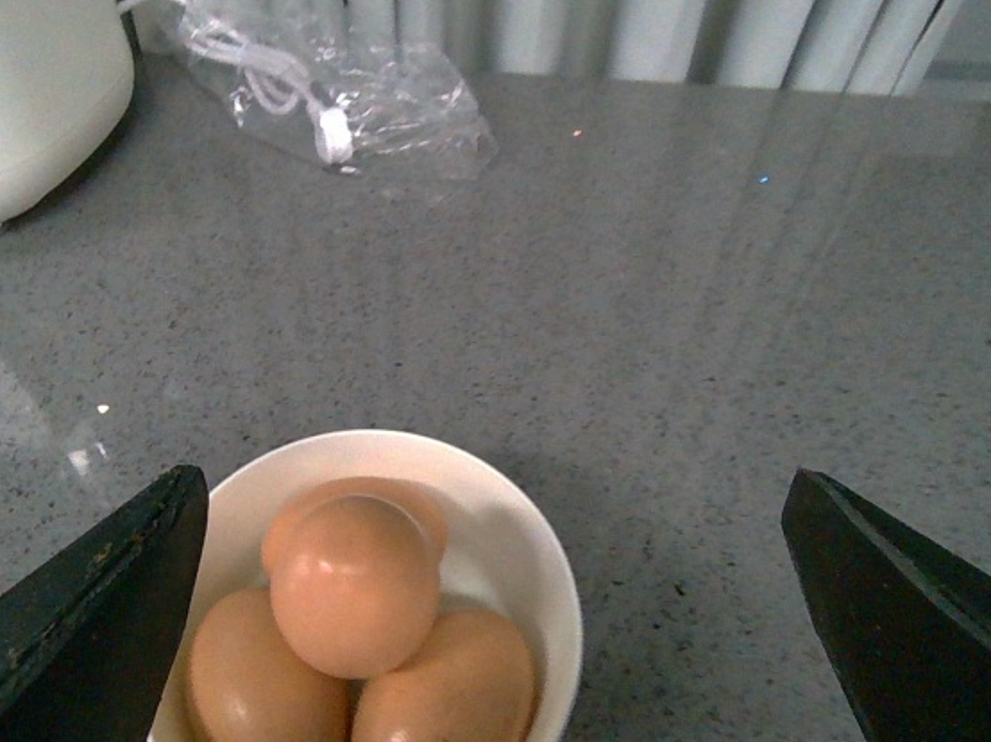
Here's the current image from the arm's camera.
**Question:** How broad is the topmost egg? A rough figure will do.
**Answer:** It's about 41 mm across.

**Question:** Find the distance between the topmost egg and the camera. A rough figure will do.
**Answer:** I'd say 164 mm.

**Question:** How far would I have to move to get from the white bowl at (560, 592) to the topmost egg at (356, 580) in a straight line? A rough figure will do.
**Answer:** Roughly 64 mm in a straight line.

